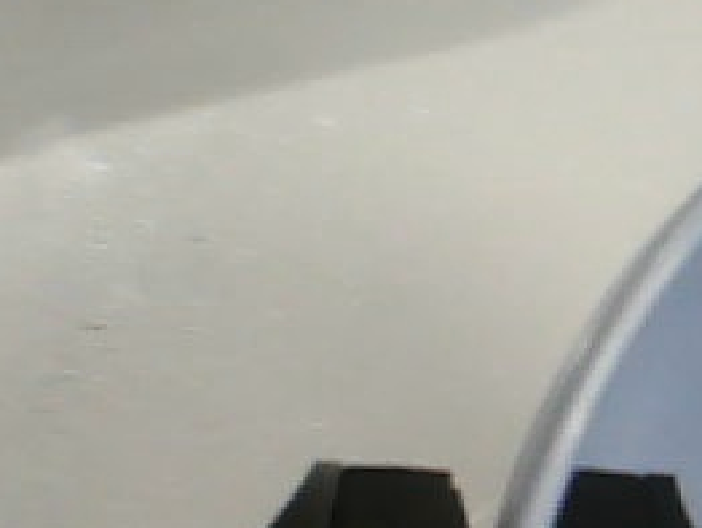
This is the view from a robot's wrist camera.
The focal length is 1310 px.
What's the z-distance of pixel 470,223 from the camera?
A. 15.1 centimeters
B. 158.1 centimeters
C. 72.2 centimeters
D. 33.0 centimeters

D

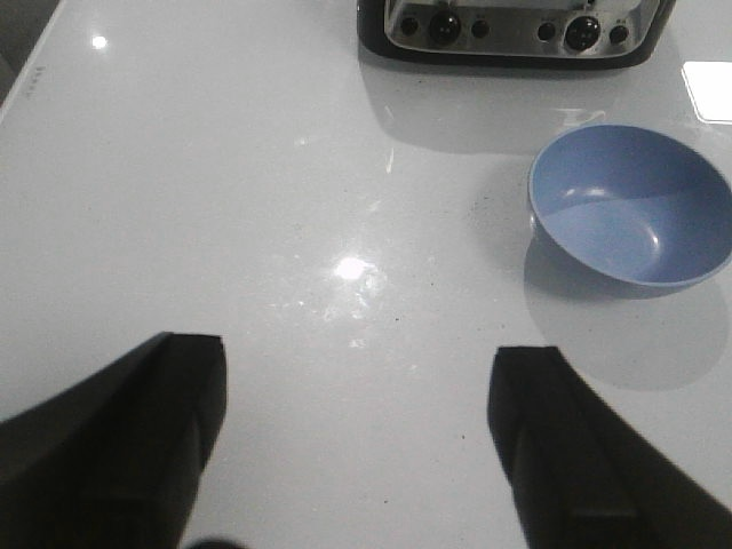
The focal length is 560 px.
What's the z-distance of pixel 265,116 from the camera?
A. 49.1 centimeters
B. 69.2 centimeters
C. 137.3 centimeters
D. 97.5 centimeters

A

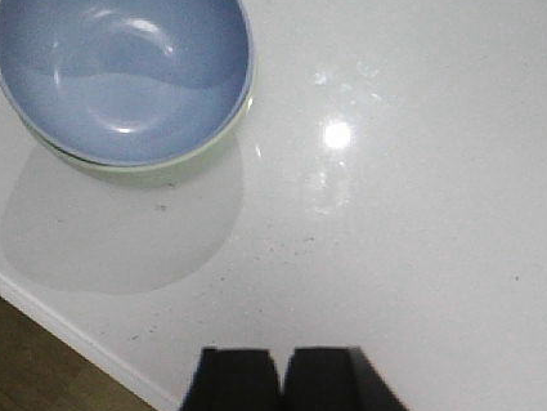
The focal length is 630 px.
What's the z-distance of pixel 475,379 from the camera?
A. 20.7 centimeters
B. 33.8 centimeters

B

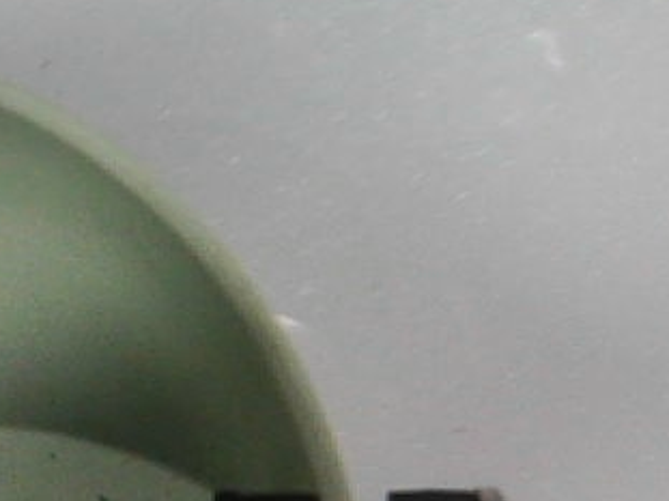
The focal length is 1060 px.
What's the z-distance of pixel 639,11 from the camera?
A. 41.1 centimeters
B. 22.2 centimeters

B

